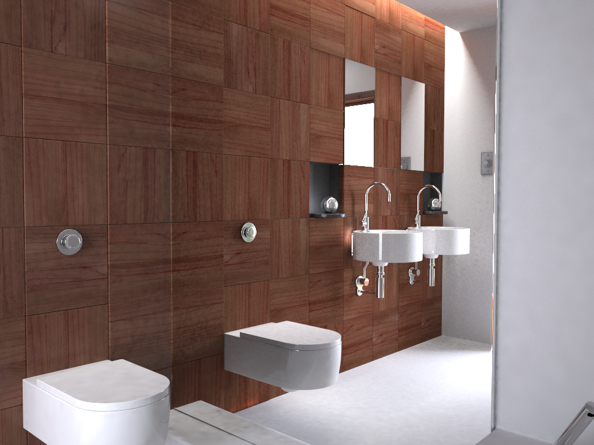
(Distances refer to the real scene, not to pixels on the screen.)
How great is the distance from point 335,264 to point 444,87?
64cm

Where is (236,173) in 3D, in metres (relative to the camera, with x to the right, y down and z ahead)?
(-0.23, -0.19, 2.08)

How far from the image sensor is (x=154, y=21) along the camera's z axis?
2.28m

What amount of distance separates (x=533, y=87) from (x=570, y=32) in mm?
143

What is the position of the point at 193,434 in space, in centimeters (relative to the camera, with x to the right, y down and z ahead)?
(-41, 84, 215)

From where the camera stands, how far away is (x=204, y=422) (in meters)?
2.27

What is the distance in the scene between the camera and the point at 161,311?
235 centimetres

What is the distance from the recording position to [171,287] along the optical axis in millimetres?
2386

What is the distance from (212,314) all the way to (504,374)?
1.17 metres

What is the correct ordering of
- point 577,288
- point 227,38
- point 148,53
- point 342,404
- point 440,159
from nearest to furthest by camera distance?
point 577,288 → point 440,159 → point 342,404 → point 227,38 → point 148,53

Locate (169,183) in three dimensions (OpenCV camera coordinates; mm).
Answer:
(-555, -169, 2360)

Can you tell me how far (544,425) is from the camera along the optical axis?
1357mm

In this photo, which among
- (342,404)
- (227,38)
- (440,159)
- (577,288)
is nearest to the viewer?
(577,288)

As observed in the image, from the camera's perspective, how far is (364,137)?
1.67 m

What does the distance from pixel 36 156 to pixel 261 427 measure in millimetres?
1285

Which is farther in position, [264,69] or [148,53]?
[148,53]

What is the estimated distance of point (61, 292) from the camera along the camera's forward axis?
6.67ft

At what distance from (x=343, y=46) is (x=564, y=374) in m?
1.13

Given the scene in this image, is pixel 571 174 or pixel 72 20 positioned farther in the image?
pixel 72 20

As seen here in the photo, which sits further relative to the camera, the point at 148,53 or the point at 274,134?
the point at 148,53

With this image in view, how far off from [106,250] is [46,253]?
9.3 inches

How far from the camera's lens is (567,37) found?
1.30 meters

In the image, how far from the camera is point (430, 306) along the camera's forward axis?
1.54 metres
